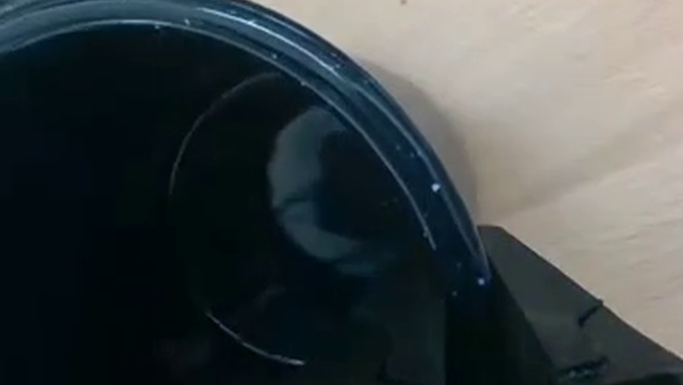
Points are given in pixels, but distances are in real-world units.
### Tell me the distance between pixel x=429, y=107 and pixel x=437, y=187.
Around 98 millimetres.

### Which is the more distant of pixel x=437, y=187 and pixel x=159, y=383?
Pixel x=159, y=383.

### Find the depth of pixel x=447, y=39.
Somewhere near 176 millimetres.

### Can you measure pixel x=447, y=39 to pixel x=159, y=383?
approx 112 millimetres

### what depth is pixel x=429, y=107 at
Somewhere near 178 millimetres.

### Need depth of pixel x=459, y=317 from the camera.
Approximately 86 millimetres.

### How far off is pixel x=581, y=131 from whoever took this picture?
Around 164 millimetres.

